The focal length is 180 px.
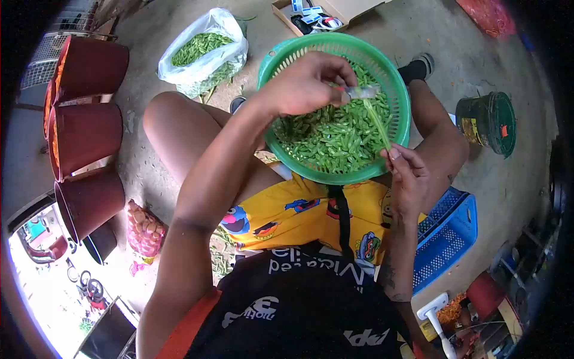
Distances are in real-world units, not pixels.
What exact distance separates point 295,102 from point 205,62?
546 mm

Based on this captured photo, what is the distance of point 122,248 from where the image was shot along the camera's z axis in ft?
3.927

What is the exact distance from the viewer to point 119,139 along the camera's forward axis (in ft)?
2.823

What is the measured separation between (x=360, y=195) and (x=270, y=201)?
207 mm

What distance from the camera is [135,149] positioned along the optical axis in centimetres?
83.8

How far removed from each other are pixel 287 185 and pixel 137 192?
1.123m

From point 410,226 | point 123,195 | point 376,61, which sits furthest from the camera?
point 123,195

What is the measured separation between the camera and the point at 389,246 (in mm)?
303

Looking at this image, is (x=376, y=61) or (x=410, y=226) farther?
(x=376, y=61)

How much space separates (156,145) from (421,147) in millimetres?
586

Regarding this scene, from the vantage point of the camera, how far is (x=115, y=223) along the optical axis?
1.099 m

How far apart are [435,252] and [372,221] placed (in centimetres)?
73.6

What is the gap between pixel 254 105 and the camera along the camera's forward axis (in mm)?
207

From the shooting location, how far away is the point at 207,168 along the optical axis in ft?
0.789

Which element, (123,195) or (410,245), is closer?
(410,245)

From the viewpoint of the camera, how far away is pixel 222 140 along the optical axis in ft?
0.757

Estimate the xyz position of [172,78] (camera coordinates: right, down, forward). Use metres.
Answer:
(-0.444, -0.411, 0.539)

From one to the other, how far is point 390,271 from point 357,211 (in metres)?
0.158

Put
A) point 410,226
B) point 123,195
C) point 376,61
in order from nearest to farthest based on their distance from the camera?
point 410,226, point 376,61, point 123,195

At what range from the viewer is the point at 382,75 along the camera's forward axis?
317 millimetres

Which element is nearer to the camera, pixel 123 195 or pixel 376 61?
pixel 376 61

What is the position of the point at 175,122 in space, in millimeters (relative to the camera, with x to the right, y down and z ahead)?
(-203, -112, 285)

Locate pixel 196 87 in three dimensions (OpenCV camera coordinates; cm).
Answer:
(-36.1, -39.0, 61.7)
